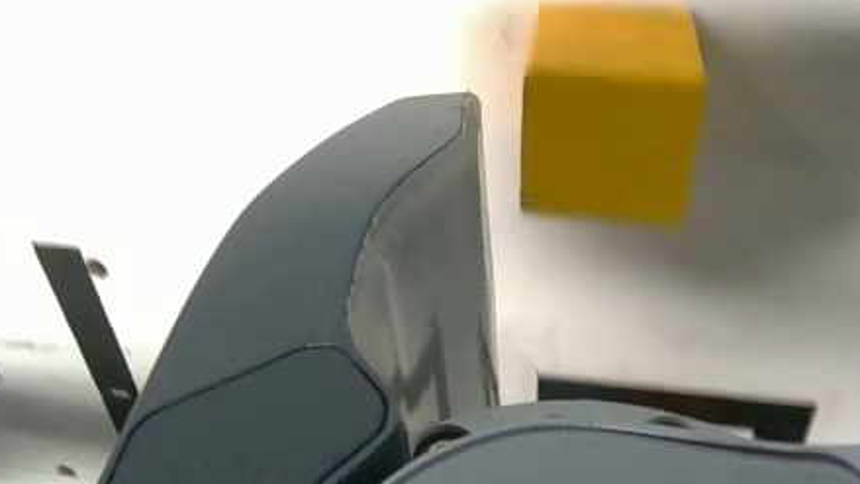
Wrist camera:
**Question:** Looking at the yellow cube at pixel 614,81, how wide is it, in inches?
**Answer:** 1.6 in

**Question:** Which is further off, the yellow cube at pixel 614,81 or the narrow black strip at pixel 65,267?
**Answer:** The narrow black strip

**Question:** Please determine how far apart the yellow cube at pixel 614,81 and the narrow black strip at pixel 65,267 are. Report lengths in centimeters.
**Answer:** 23.0 cm

